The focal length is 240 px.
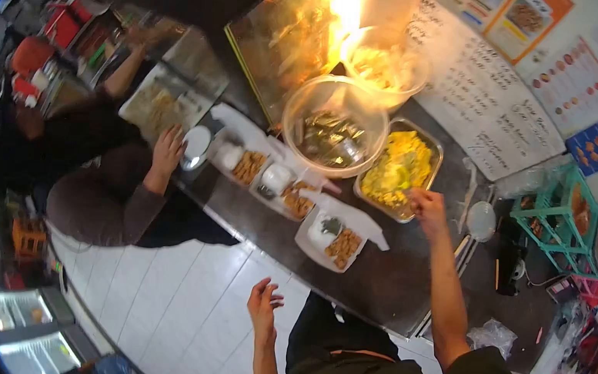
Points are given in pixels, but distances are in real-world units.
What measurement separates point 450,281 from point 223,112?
28.97 inches

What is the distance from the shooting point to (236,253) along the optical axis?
1453mm

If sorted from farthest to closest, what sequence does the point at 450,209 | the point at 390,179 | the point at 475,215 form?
1. the point at 450,209
2. the point at 475,215
3. the point at 390,179

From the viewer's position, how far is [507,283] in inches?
23.13

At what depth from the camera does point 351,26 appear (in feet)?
1.87

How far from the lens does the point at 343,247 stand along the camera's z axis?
2.212 ft

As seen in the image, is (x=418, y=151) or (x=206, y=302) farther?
(x=206, y=302)

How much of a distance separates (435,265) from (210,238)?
50.42 inches

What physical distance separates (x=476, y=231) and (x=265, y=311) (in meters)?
0.72

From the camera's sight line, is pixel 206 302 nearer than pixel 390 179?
No

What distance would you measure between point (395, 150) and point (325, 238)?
1.153 ft

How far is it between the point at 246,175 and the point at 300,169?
168 mm

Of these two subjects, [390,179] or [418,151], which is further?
[418,151]

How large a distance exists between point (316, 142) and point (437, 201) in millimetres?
374

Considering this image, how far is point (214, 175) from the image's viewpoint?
2.457ft

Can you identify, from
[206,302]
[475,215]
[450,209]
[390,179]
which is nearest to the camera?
[390,179]

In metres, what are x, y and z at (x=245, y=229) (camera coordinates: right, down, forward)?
(-0.166, 0.132, 0.714)

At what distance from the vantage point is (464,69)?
0.50 metres

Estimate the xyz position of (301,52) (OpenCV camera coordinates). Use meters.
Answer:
(0.000, -0.306, 0.483)

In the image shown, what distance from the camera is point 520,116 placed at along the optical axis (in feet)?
1.40

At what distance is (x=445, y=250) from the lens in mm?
424

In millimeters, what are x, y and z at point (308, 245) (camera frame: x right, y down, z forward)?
(26, 164, 658)

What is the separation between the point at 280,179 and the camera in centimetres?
69.0
